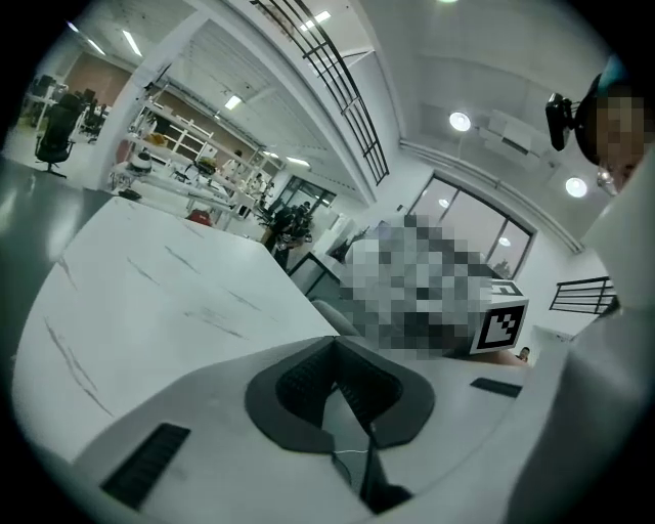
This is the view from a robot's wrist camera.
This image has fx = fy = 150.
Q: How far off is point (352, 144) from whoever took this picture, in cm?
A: Maybe 275.0 cm.
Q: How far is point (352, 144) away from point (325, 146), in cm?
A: 56.6 cm or so.
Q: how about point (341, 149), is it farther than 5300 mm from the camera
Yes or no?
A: no
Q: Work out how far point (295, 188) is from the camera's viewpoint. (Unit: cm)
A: Approximately 608.9 cm.
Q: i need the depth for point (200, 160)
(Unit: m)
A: Approximately 1.487 m.
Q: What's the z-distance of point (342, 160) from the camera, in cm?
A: It's about 290.8 cm away.
